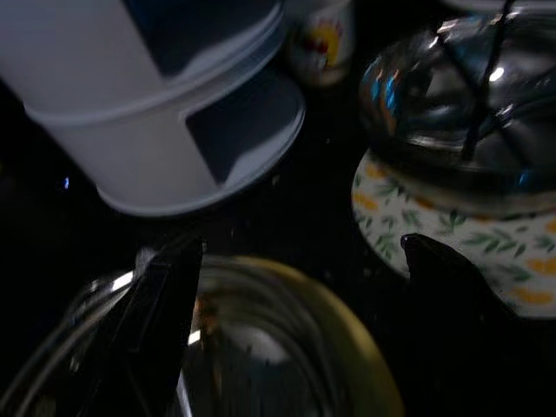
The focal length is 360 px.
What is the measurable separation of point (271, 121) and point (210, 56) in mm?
112

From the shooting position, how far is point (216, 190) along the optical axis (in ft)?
0.995

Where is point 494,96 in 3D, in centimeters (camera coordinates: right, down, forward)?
(15.2, -7.9, 24.9)

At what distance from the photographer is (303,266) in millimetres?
252

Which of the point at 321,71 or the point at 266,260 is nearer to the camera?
the point at 266,260

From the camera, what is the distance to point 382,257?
24.1 centimetres

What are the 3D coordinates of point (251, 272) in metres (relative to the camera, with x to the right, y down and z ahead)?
(-0.017, 0.036, 0.197)

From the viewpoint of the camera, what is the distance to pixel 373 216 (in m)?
0.255

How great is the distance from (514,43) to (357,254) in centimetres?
19.1

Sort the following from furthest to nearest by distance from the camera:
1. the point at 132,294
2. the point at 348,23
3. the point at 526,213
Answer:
the point at 348,23 → the point at 526,213 → the point at 132,294

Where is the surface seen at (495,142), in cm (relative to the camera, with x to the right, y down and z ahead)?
(14.2, -4.4, 23.2)

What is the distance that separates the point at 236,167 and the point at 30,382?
0.673ft

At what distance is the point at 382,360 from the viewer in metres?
0.184

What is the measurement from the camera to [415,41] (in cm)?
26.6

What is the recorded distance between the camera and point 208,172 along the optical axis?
29.0 centimetres

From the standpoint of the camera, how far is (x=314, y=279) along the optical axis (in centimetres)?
24.2

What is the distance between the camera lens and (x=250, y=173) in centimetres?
30.5

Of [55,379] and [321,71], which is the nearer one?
[55,379]

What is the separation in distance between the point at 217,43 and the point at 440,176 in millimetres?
185

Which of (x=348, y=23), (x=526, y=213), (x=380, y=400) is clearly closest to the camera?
(x=380, y=400)

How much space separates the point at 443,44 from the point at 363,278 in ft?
0.607

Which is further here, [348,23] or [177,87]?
[348,23]

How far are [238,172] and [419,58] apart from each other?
16.9 centimetres
